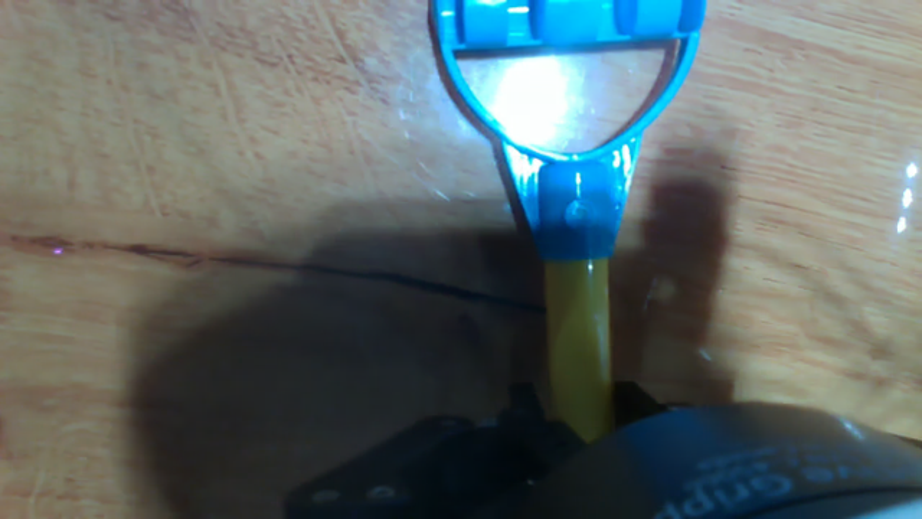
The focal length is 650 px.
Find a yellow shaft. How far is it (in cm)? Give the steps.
Position in the image: (574, 278)
Opposite edges: (550, 352), (610, 349)
Size in pixels = sqrt((610 - 550)**2 + (352 - 349)**2) = 60 px
True size ~ 1.7 cm
Depth = focal length * true size / size in pixels = 650 * 1.7 / 60 = 18.4 cm
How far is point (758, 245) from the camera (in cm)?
21.6
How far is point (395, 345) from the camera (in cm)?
21.7
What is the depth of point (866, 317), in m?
0.22
